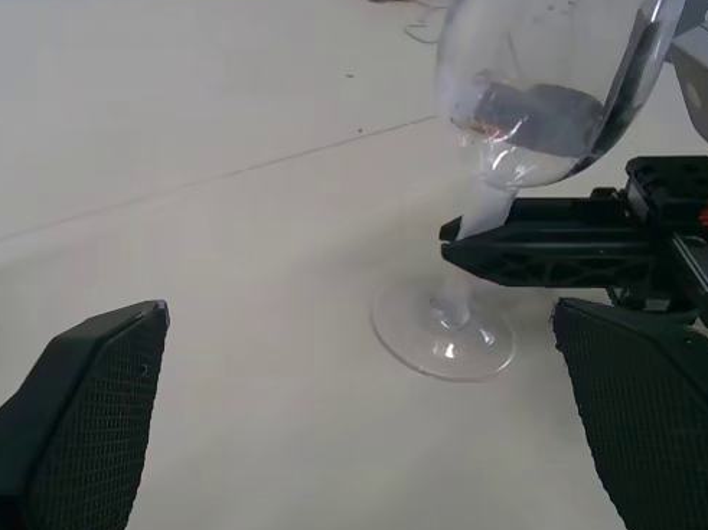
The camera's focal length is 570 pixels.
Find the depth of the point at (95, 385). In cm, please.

7.0

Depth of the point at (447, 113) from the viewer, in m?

0.189

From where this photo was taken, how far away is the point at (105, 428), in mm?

72

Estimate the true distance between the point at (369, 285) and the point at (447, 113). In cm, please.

11.0

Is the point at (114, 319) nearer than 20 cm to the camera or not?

Yes

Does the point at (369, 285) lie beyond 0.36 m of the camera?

No

